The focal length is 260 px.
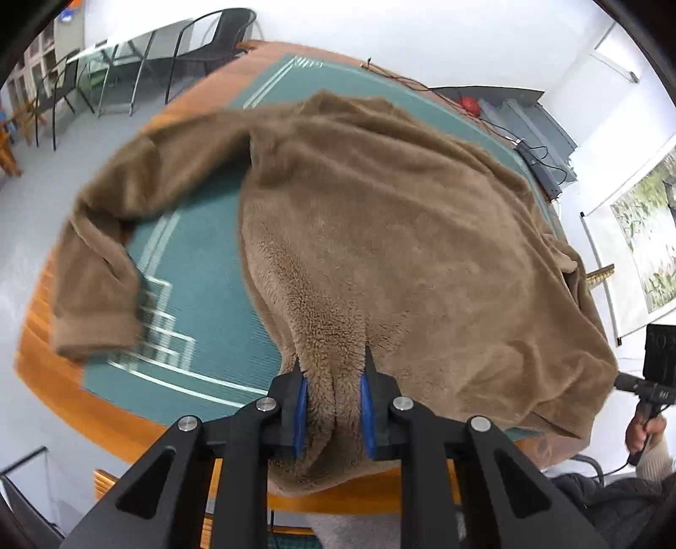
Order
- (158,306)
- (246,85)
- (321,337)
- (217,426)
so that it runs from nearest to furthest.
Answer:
(217,426) < (321,337) < (158,306) < (246,85)

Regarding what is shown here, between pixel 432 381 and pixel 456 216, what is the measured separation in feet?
0.695

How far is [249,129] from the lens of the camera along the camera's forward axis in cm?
21.7

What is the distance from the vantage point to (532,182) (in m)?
0.536

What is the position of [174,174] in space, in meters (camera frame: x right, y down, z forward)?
(-0.167, -0.120, 0.217)

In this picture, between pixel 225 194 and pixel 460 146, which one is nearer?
pixel 225 194

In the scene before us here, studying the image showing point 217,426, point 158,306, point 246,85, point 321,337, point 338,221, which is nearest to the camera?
point 217,426

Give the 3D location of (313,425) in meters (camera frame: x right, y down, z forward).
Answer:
(-0.008, 0.058, 0.098)

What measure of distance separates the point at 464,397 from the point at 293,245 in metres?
0.200

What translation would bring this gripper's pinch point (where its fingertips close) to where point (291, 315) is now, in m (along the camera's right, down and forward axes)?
(-0.023, -0.019, 0.017)

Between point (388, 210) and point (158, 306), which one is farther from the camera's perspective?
point (388, 210)

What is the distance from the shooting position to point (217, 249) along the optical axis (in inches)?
8.51

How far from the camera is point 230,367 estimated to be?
0.181 metres

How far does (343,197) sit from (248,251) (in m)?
0.111

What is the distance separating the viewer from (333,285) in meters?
0.191

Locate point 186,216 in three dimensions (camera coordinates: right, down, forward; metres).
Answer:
(-0.143, -0.070, 0.218)

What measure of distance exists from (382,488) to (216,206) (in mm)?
305

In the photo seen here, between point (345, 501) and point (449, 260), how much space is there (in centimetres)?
25.4

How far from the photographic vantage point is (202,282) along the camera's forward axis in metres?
0.202

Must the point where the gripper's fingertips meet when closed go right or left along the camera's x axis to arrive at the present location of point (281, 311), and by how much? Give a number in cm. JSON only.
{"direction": "left", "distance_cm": 3.2}

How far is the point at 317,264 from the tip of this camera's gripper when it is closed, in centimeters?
8.4

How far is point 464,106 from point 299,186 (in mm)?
2263

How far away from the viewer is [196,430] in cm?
6.0

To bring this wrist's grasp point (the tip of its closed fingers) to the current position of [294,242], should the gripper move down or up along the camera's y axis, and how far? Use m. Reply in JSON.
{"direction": "up", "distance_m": 0.071}

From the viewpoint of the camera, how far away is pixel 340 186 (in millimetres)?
249

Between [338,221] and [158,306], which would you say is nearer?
[158,306]

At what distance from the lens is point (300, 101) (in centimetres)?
35.5
